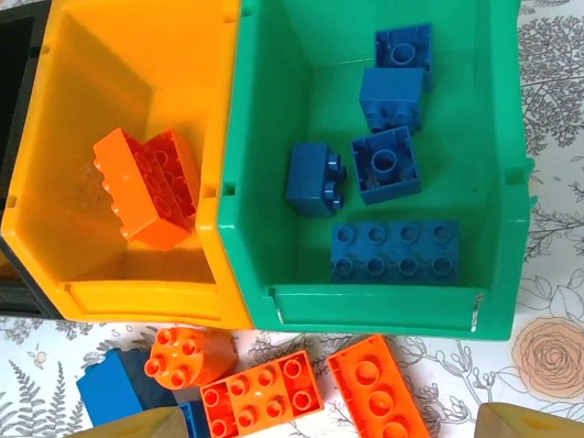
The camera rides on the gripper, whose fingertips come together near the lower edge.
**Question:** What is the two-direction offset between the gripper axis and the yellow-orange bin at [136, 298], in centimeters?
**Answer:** 10.2 to the left, 4.3 down

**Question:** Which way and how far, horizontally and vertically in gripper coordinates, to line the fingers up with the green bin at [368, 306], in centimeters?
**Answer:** 1.9 to the right, 2.8 down

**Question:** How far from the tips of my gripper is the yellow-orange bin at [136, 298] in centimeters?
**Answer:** 17.0

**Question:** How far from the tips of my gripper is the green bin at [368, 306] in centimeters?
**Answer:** 10.2

